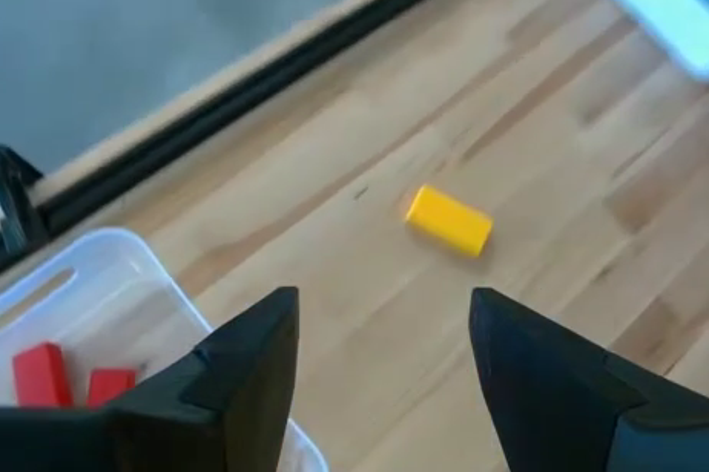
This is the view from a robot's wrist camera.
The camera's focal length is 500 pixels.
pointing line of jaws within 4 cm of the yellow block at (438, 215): nope
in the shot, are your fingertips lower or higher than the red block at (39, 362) higher
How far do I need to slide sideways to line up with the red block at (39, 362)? left: 20.3 cm
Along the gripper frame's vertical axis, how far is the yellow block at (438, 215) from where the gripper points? down: 6.6 cm
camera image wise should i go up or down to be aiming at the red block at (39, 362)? down
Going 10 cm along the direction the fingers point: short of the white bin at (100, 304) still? yep
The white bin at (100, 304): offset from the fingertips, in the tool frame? left: 18.2 cm, down: 11.3 cm and forward: 20.8 cm
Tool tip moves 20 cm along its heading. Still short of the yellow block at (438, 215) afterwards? yep
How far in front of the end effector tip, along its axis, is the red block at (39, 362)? 16.3 cm
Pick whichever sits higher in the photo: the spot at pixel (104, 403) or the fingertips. the fingertips
